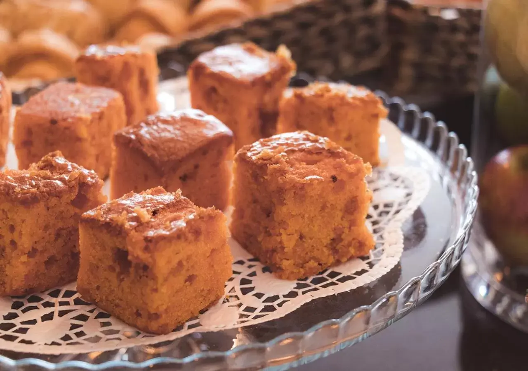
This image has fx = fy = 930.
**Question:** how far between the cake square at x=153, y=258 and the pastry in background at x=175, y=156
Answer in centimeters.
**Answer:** 7.2 centimetres.

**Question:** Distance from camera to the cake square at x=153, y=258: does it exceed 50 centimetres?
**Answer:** Nope.

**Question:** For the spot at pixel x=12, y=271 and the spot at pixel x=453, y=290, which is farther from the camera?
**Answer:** The spot at pixel x=453, y=290.

